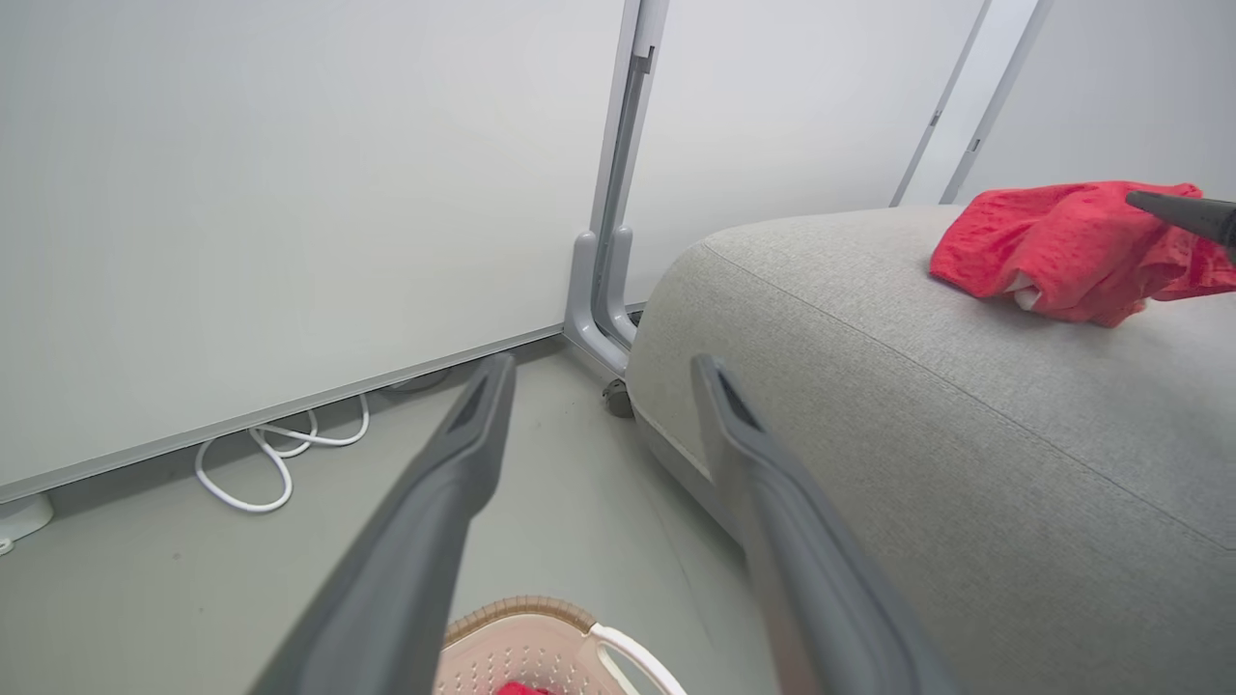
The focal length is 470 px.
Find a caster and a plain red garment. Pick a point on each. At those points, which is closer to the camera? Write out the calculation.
Caster: pixel (615, 406), depth ≈ 74.5 cm
Plain red garment: pixel (1105, 257), depth ≈ 33.0 cm
Compare the depths: 33.0 < 74.5
Closer to the camera: plain red garment
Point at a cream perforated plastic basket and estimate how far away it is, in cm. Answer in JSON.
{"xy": [529, 640], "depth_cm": 34.6}
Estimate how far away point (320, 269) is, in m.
0.499
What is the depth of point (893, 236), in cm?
53.3
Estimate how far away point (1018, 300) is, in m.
0.383
